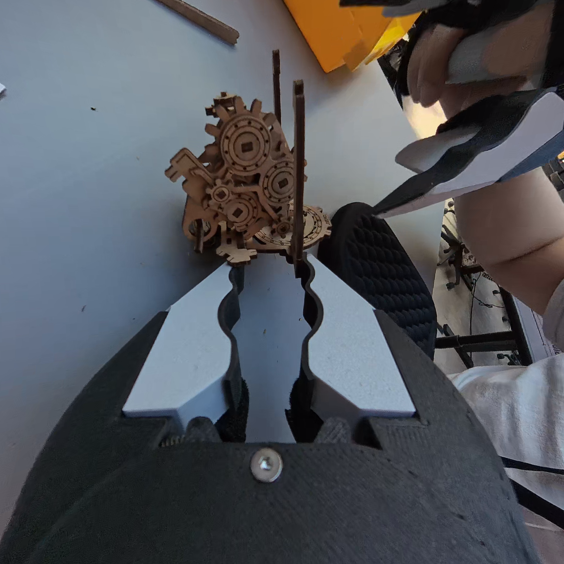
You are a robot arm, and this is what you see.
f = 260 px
Q1. Give me the depth of the yellow box at x=327, y=17. Answer in meters. Roughly is fine. Just the number.
A1. 0.27

Q2. From the camera, how far is the grey table at x=62, y=204? Answer in meters. Roughly is fine. Just the number.
A2. 0.11

Q3. Measure the straight-line distance from the yellow box at x=327, y=17 to the wooden strip at x=177, y=3. Answer in meters. Roughly is fine. Just the number.
A3. 0.17

Q4. Would the wooden strip at x=177, y=3 be more than 0.08 m from the camera in this shot? Answer yes or no.
A4. Yes.

Q5. camera to the surface at x=388, y=102 distance pls
Answer in meters. Roughly is fine. Just the number.
A5. 0.44

Q6. What distance separates the surface at x=262, y=166 from the camera? Answer in meters. Roughly is fine. Just the number.
A6. 0.11

Q7. What is the distance between the camera and the half-built wooden gear model at x=239, y=184? Answer in meters. Roughly is fine. Just the number.
A7. 0.11

